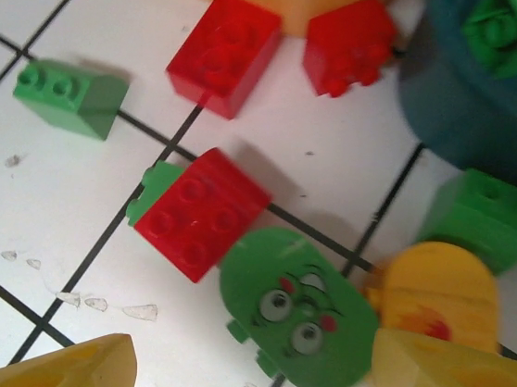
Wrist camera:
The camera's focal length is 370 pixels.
- If the image were flipped left-to-right, on which side of the larger green brick at (490, 217) would the red brick at (224, 50) be, right or left? Return JSON.
- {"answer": "right"}
- If the red brick at (224, 50) shifted slightly left in the frame, would the horizontal distance between the red brick at (224, 50) and the small green brick at (69, 96) shrink? Return JSON.
- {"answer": "yes"}
- In the camera image, which way should you move to go from the larger green brick at (490, 217) toward the small green brick at (69, 96), right or left? Return JSON.
- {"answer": "left"}
